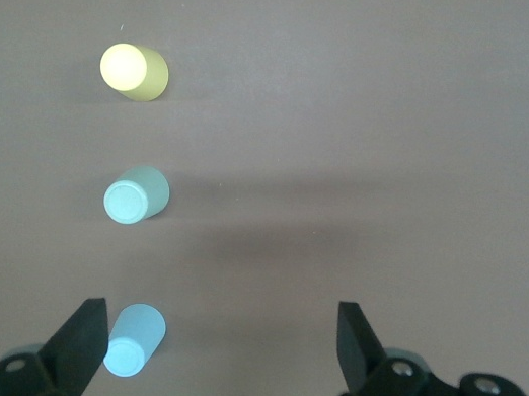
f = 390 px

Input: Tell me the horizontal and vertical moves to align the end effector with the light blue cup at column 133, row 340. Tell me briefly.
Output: Move the gripper 14.2 cm left and 20.6 cm down.
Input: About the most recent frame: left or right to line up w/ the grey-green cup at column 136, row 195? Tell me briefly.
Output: Looks like left.
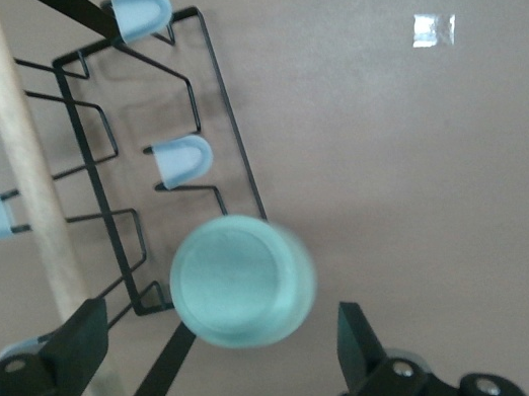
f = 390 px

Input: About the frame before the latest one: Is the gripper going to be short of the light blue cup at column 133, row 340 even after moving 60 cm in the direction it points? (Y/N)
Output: N
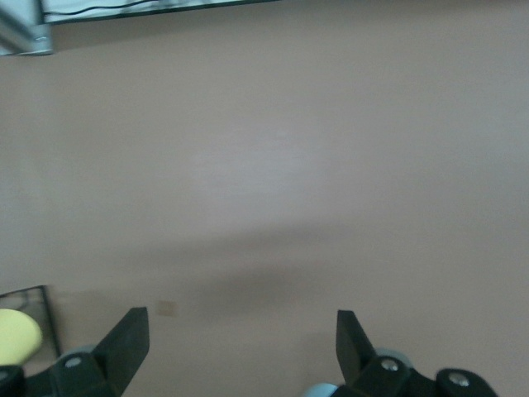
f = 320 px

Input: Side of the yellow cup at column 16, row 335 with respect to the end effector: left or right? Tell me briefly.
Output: Should be left.
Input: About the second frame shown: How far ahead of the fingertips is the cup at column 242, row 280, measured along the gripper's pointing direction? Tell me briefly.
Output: Something like 5.4 cm.
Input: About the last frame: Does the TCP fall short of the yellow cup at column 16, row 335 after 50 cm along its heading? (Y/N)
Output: N
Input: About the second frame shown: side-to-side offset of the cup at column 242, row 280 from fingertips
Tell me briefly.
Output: Roughly 0.6 cm right.
